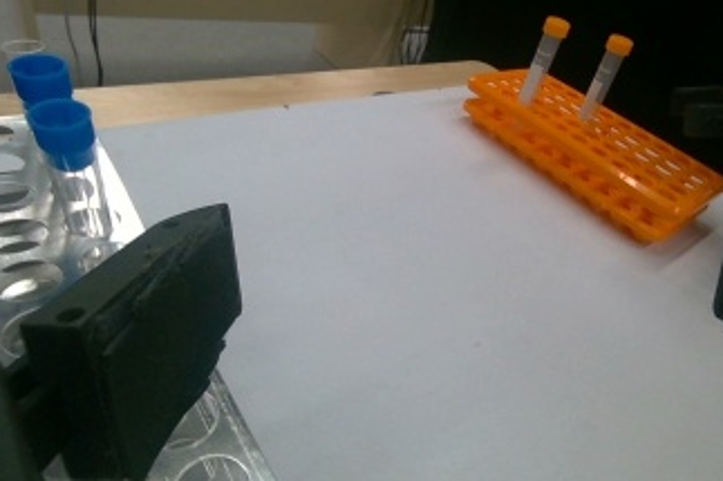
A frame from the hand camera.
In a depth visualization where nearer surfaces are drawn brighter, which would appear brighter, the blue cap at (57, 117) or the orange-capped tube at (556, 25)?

The blue cap.

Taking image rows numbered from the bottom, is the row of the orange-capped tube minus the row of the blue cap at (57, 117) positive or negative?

Positive.

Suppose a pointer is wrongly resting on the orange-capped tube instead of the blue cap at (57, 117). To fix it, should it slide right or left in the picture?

Left.

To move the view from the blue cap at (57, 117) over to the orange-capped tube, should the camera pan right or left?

Right.

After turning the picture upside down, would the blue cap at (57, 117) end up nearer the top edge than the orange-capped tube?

Yes.

